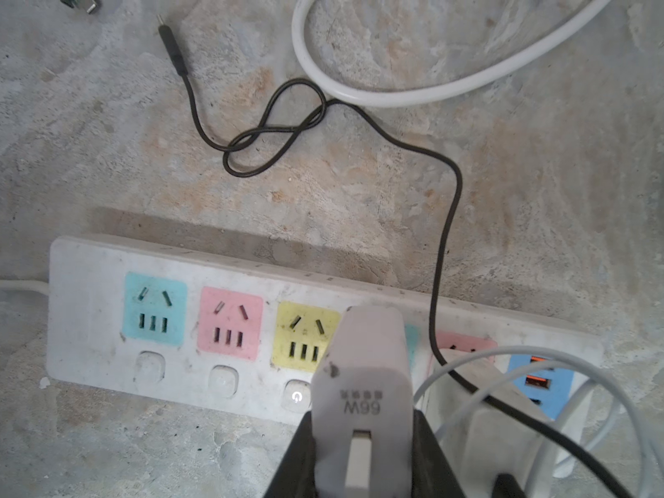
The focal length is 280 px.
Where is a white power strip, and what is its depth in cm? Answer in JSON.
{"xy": [124, 346], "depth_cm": 15.5}
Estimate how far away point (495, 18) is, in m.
0.16
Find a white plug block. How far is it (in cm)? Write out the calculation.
Position in the image: (362, 393)
Edge pixels: (312, 401), (412, 401)
Apparent size = 412 - 312 = 100 px
Physical size ~ 2.7 cm
Distance from the camera = focal length * physical size / apparent size = 280 * 2.7 / 100 = 7.6 cm
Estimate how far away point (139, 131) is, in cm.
17.2
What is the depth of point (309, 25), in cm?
16.2
